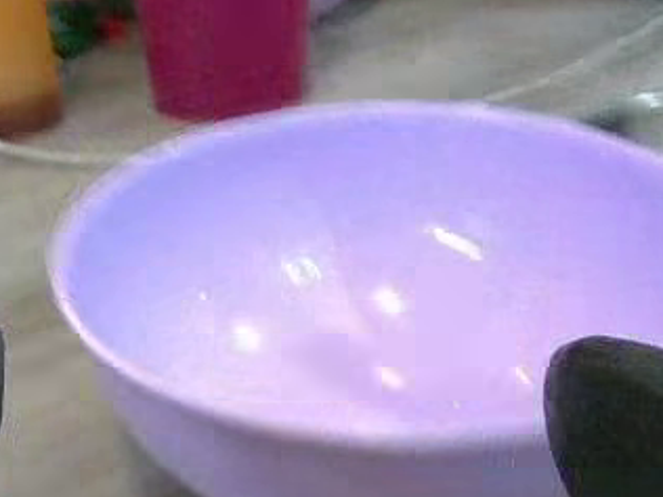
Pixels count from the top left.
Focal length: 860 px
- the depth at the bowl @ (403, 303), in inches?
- I'd estimate 9.8 inches.
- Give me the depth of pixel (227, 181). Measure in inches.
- 9.3 inches or so.
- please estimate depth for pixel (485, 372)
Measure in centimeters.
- I'd say 23.2 centimeters.
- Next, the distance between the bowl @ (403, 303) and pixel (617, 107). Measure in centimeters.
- Around 12.1 centimeters, point to point.
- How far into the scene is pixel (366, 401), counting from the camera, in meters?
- 0.228 meters from the camera.
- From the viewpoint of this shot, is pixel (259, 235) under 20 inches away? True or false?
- True
